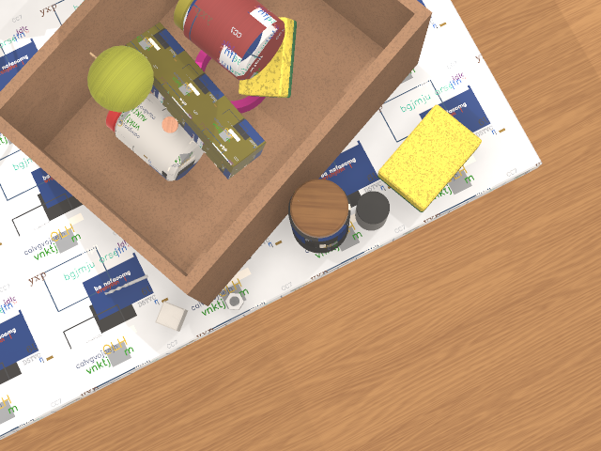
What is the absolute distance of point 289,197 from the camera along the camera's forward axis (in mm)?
1079

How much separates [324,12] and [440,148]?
23.3 cm

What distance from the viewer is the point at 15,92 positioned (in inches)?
39.77

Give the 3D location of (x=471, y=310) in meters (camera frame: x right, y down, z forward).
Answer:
(0.344, 0.171, 1.881)

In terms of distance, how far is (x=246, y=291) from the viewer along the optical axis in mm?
1139

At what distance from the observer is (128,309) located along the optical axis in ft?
3.741

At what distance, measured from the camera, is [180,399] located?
1.871 meters

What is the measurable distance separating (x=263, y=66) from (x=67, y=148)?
27.7 centimetres

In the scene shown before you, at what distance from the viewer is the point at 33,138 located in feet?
3.693

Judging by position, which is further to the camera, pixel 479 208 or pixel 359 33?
pixel 479 208

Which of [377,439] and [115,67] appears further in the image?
[377,439]

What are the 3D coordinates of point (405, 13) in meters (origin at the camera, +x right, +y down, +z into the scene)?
(0.115, -0.233, 1.029)

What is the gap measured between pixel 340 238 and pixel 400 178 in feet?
0.379

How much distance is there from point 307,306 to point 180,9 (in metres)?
0.948

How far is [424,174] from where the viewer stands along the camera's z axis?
3.695 feet

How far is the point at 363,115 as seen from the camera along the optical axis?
3.632ft

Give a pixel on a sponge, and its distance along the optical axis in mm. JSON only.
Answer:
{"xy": [429, 158], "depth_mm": 1129}
